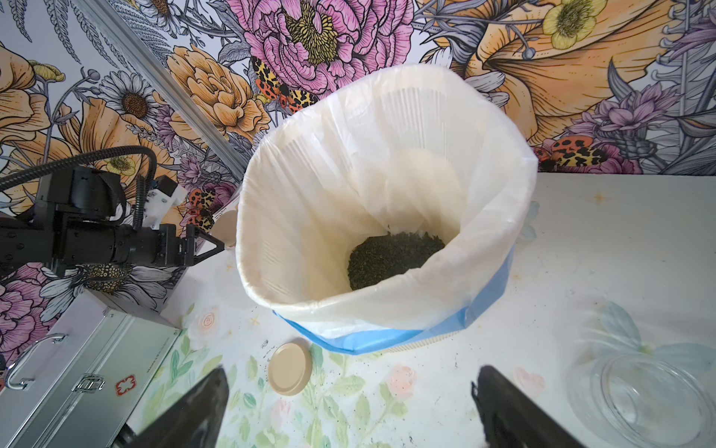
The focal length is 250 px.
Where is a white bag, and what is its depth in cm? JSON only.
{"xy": [404, 154], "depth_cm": 35.1}
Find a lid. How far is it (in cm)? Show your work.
Pixel: (289, 364)
Edge pixels: (270, 359), (309, 379)
Span in the image = sqrt((309 - 270)^2 + (379 - 359)^2) = 44 px
True span ≈ 8.3 cm
Depth = focal length * true span / span in the image = 250 * 8.3 / 44 = 47.2 cm
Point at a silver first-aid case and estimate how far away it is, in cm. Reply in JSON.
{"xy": [78, 380], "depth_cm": 44.9}
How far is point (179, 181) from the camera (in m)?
0.721
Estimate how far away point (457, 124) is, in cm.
26.3
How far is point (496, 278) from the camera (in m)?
0.186
